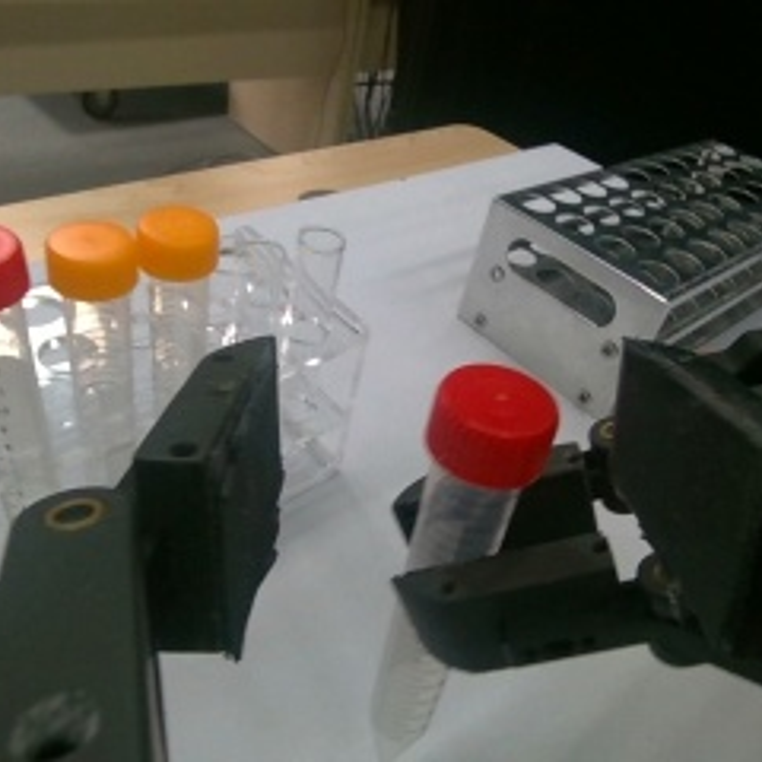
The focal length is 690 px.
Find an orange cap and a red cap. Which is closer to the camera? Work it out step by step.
Orange cap: at (179, 230), depth ≈ 17.5 cm
Red cap: at (496, 417), depth ≈ 11.2 cm
Depths: 11.2 < 17.5
Closer: red cap
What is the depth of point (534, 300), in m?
0.344
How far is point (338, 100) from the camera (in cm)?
185.4
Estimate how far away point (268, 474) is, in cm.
9.7
